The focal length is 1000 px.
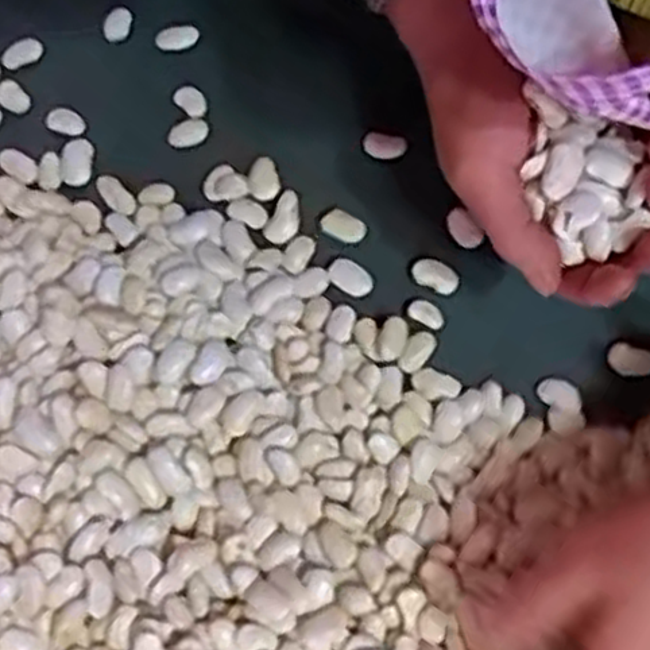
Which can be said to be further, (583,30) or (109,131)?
(109,131)

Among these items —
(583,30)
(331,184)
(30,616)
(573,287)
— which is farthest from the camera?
(331,184)

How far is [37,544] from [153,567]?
0.159ft

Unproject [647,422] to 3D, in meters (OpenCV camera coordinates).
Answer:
(0.140, 0.042, 0.428)

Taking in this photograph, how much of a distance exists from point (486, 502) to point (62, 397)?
0.19 m

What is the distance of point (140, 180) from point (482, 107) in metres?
0.18

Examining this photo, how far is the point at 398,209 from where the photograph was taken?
1.500 feet

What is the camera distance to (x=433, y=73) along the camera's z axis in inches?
15.22

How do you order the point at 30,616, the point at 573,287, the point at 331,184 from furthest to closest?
the point at 331,184 > the point at 30,616 > the point at 573,287

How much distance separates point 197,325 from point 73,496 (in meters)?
0.09

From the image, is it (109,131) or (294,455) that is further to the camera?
(109,131)

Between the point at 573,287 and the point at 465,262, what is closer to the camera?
the point at 573,287

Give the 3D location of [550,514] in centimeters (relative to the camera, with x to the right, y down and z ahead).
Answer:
(9.4, 7.9, 41.3)

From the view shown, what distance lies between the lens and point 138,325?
1.457 ft

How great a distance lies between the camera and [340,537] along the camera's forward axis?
1.382 feet

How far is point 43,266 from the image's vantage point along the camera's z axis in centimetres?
45.7

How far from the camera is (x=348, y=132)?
46.6 centimetres

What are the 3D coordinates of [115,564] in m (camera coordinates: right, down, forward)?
(-0.088, 0.101, 0.429)

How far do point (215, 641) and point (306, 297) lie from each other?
0.15m

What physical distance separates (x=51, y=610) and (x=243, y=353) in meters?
0.13

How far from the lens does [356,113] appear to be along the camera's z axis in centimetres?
46.7

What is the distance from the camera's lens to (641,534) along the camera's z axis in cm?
35.7

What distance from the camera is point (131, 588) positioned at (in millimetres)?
421
